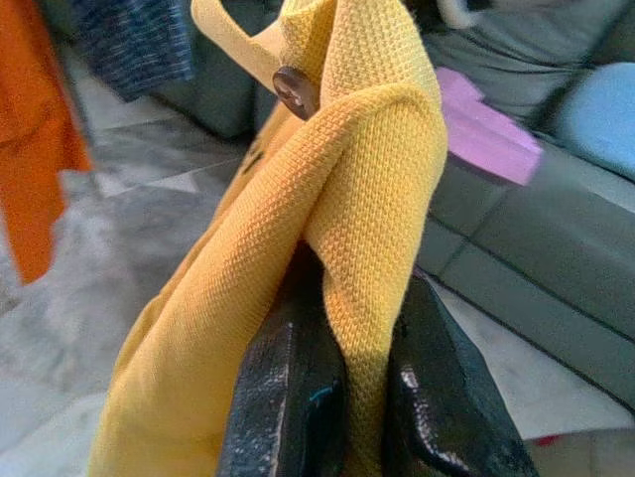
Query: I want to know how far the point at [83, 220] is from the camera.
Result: 100.1 centimeters.
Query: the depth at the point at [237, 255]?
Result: 7.4 centimeters.
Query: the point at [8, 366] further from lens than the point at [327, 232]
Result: Yes.
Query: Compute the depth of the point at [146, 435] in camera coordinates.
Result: 12.6 centimeters.
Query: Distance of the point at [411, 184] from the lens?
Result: 6.4 centimeters.
